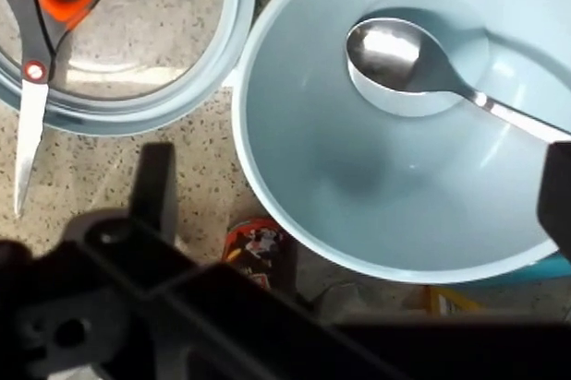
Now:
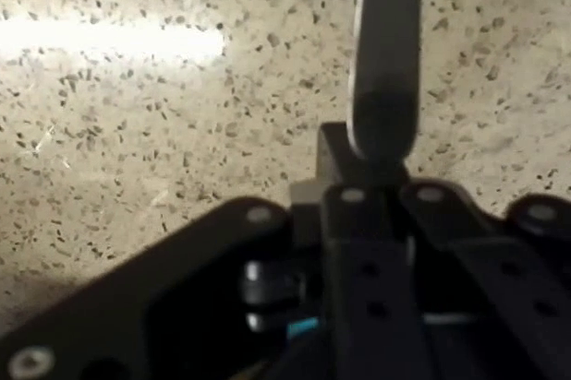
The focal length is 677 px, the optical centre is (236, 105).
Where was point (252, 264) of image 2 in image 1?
on the gripper
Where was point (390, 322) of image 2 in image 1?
on the gripper
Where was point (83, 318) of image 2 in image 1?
on the gripper
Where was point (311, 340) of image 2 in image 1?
on the gripper
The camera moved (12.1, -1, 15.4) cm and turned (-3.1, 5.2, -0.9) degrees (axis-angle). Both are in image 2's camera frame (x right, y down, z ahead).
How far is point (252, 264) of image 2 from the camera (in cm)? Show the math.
Match in image 1: it moves with the camera, so can't triangulate
Depth ≈ 11.7 cm
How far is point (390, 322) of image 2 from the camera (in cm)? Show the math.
Match in image 1: it moves with the camera, so can't triangulate
Depth ≈ 8.8 cm
